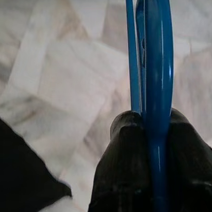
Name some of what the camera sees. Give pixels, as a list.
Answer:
- blue hanger [157, 53]

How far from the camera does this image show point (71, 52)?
0.826 m

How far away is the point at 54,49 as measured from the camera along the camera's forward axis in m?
0.832

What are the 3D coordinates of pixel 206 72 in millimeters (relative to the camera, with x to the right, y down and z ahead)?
(396, -130, 783)

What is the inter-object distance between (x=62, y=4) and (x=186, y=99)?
659 millimetres

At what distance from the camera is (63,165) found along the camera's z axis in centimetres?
69.6

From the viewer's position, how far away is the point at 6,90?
796mm

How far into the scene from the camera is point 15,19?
0.874 m

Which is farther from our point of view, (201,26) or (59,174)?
(201,26)

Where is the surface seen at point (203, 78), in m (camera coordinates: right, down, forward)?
(0.380, -0.109, 0.777)

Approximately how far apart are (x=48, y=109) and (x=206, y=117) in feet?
1.880

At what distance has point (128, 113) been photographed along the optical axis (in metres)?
0.084

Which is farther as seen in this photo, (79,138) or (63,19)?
(63,19)

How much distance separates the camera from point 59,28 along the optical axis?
0.857 m

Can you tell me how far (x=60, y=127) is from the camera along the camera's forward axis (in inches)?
29.05

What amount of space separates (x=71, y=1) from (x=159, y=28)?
3.130 feet

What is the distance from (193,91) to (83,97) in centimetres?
41.5
